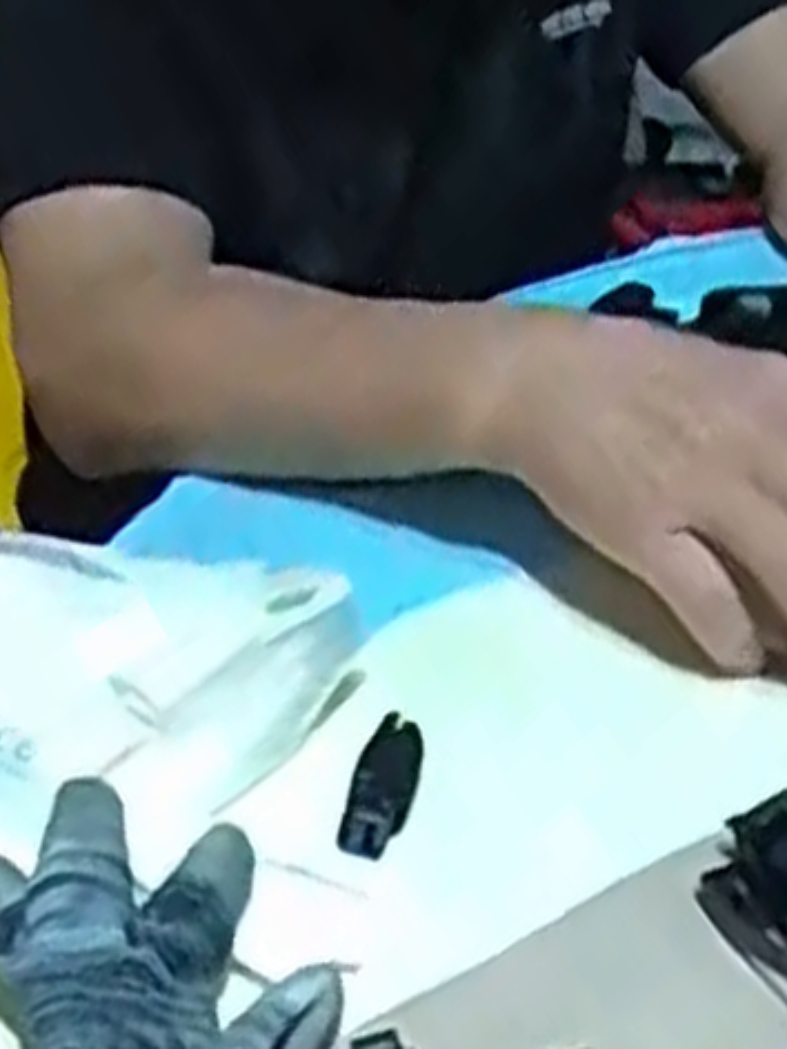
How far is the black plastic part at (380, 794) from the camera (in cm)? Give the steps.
Edges: (399, 712), (357, 857)
Actual size ≈ 4.4 cm
Apparent size = √((399 - 357)² + (857 - 712)²) = 151 px
Focal length ≈ 1770 px
Distance = focal length × actual size / apparent size = 1770 × 4.4 / 151 = 51.6 cm
